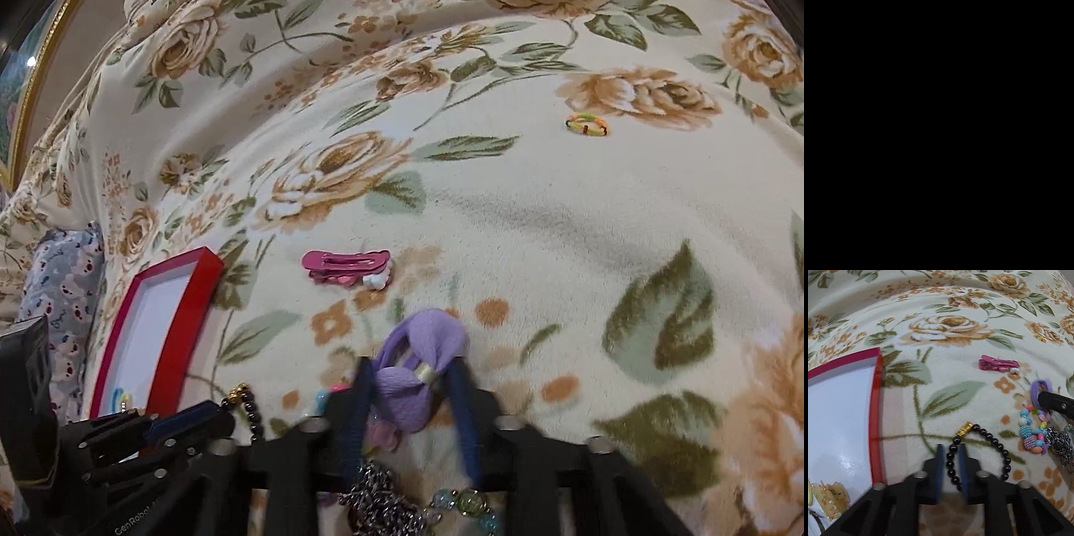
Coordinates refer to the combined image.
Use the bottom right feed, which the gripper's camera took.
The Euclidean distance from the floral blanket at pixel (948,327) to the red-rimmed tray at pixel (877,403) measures 172 mm.
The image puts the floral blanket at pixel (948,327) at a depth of 213 mm.
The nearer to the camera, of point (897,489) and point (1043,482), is point (897,489).
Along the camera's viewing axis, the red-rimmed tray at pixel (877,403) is 135 mm out.
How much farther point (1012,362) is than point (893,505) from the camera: 108 mm.
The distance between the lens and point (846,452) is 112 mm.
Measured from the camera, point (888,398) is 151 mm away.
